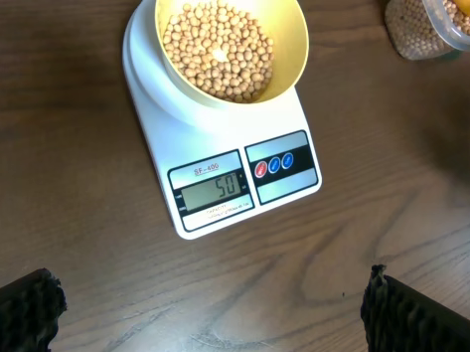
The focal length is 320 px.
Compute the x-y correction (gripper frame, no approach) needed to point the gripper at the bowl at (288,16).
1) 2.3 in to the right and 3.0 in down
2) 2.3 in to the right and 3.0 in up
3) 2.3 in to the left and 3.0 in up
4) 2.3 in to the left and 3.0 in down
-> 2
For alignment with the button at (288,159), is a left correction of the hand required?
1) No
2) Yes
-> 1
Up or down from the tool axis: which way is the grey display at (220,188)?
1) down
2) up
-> 1
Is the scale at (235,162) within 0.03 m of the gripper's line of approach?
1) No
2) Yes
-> 1
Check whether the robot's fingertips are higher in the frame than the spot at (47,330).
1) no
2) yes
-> 2
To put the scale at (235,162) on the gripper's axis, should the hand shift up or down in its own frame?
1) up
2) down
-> 2
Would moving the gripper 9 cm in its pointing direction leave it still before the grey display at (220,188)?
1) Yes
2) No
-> 1
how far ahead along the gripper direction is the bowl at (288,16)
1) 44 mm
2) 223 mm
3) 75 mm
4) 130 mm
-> 2
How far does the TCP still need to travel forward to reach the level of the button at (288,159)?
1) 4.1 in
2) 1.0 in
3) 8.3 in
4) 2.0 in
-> 3
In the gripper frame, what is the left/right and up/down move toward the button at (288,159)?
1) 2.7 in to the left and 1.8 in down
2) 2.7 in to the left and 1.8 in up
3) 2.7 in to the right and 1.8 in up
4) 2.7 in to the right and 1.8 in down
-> 4
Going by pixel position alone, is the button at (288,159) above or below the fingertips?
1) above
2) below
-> 1
